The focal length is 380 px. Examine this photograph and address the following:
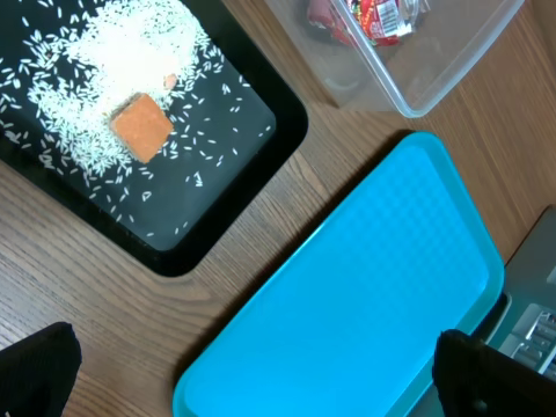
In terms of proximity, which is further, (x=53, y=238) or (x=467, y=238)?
(x=467, y=238)

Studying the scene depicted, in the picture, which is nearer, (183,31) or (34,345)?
(34,345)

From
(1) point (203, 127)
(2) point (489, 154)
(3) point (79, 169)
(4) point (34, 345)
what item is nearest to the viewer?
(4) point (34, 345)

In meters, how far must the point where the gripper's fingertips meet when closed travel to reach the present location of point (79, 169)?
0.25

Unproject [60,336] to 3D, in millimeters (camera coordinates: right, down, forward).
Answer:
(-51, 30, 85)

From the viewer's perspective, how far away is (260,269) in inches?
14.91

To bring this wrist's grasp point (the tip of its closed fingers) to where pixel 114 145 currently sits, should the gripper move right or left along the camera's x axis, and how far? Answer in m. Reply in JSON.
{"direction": "left", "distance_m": 0.125}

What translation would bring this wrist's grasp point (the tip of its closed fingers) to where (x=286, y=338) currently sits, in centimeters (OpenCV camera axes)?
(1.5, 10.7, 31.2)

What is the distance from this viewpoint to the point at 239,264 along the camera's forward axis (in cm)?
36.7

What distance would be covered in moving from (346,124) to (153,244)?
22.8 centimetres

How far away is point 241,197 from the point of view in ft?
1.10

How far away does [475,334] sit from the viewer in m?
0.53

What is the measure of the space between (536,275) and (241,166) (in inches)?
17.79

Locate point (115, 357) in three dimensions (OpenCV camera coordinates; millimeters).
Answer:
(-146, 133, 326)

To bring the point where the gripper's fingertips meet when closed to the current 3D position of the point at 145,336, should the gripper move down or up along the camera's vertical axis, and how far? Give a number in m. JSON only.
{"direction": "down", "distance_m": 0.083}

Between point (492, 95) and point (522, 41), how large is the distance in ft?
0.28

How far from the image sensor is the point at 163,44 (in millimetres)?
297

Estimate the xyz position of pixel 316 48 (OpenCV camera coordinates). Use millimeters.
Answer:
(34, -144, 340)

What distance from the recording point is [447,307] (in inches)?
20.40

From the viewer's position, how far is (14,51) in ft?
0.83

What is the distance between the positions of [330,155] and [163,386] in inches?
11.06

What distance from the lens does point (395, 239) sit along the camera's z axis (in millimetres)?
452

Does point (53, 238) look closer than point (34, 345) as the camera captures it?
No

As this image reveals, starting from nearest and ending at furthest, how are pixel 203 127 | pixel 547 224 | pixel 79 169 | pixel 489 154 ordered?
pixel 79 169
pixel 203 127
pixel 489 154
pixel 547 224

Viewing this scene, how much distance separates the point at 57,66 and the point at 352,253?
33.1 cm

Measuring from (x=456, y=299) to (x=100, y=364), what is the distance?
448mm

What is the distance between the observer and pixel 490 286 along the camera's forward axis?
54.2cm
